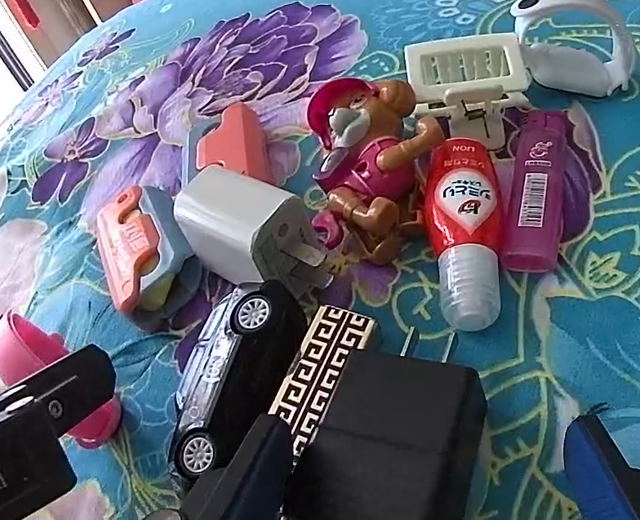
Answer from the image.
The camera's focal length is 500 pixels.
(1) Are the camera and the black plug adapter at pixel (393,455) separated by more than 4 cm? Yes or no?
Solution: yes
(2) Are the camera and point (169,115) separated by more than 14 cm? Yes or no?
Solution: yes
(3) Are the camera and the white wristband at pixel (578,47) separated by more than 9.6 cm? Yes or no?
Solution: yes
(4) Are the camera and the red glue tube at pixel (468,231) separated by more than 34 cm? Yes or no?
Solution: no
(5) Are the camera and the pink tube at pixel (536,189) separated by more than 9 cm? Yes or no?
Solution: yes
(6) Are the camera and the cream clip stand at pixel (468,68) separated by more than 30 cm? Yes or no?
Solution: no
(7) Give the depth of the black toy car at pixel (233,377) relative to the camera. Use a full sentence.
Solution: The distance from the camera to the black toy car at pixel (233,377) is 14 cm.
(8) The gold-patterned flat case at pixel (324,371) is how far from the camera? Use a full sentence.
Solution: Relative to the camera, the gold-patterned flat case at pixel (324,371) sits at a depth of 14 cm.
